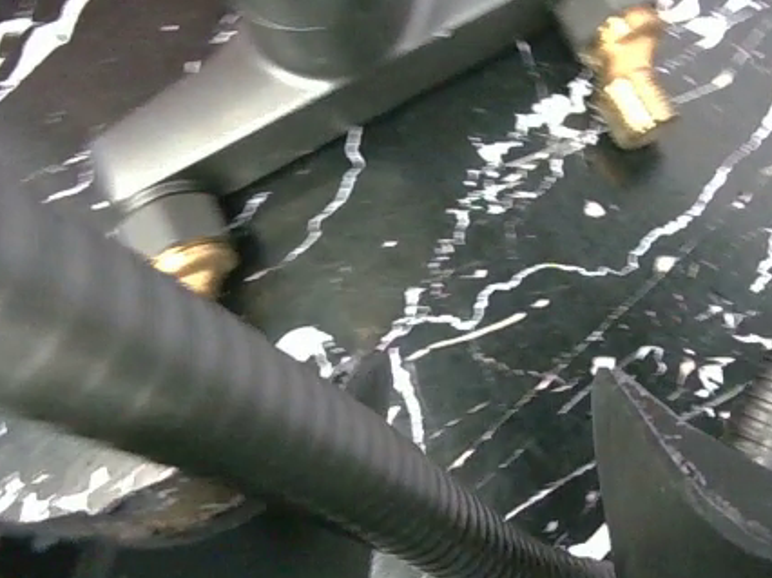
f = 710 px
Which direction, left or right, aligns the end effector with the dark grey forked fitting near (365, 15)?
Hmm, left.

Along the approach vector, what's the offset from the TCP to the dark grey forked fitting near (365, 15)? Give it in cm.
Roughly 8.3 cm.

